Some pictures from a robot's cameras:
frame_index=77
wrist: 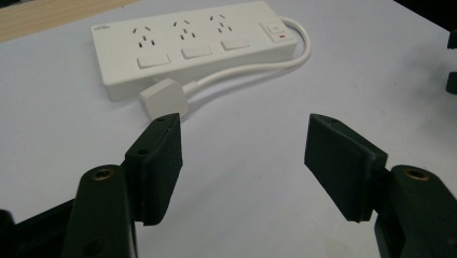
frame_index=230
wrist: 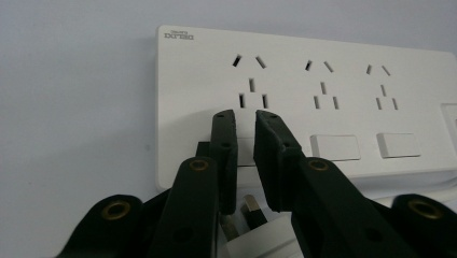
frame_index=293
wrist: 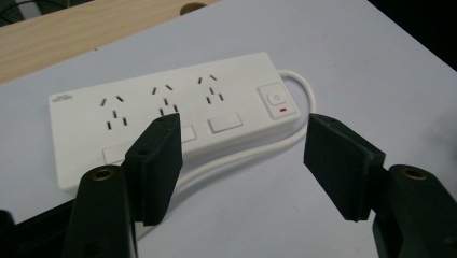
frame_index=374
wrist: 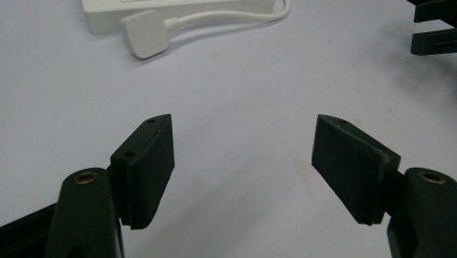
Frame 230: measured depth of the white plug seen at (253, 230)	10 centimetres
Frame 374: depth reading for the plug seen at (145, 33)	21 centimetres
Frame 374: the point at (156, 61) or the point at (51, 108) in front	The point at (51, 108)
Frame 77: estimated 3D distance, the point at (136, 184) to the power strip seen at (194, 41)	21 centimetres
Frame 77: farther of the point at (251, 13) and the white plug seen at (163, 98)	The point at (251, 13)
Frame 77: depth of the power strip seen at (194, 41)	25 centimetres
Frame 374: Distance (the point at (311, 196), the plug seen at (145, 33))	20 centimetres
